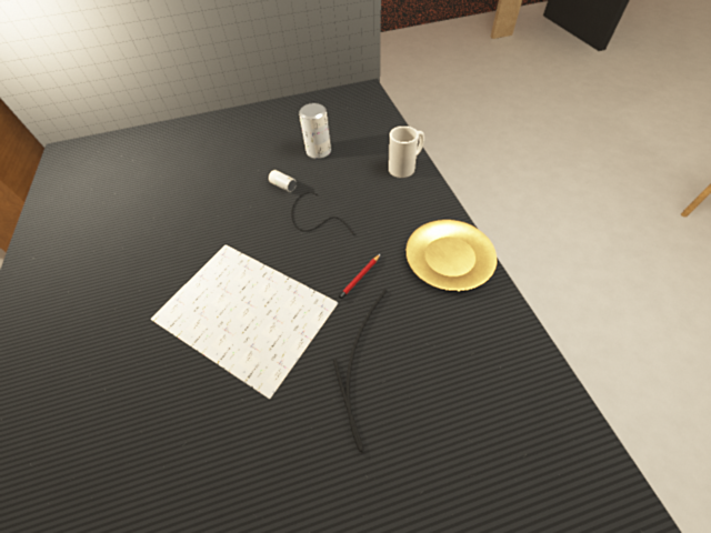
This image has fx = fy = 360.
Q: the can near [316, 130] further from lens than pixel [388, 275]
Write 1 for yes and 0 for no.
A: 1
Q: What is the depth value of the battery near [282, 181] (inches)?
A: 34.0 inches
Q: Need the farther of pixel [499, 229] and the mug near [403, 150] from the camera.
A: pixel [499, 229]
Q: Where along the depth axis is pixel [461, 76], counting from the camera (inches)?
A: 100.7 inches
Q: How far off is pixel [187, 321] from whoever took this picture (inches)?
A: 27.0 inches
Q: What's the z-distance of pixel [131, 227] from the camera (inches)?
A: 33.1 inches
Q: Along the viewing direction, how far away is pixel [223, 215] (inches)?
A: 33.3 inches
